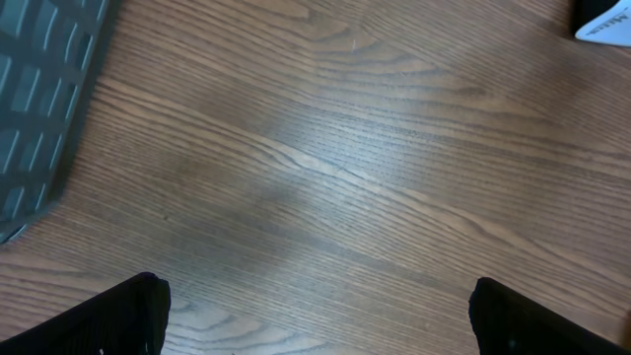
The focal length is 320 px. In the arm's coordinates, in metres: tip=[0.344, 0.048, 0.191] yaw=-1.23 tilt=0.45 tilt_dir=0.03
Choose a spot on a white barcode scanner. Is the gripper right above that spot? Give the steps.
White barcode scanner: pixel (601, 21)
Going straight down, the gripper lands at: (283, 209)
Offset right in the image: about 0.289 m
Offset up in the image: about 0.174 m
Image right, in the arm's axes = (cos(yaw), sin(yaw)) = (cos(-1.23), sin(-1.23)) = (0.334, -0.942)
Image up, in the arm's axes = (-sin(yaw), cos(yaw)) = (0.942, 0.334)
Move = offset right * image right + offset up * image up = 0.289 * (0.334, -0.942) + 0.174 * (0.942, 0.334) = (0.260, -0.214) m
Target = tip + move = (0.344, 0.048) + (0.260, -0.214) = (0.604, -0.166) m
Distance to move = sqrt(0.260^2 + (-0.214)^2) = 0.337 m
Lined up (within 0.02 m)? 0.337 >= 0.02, so no
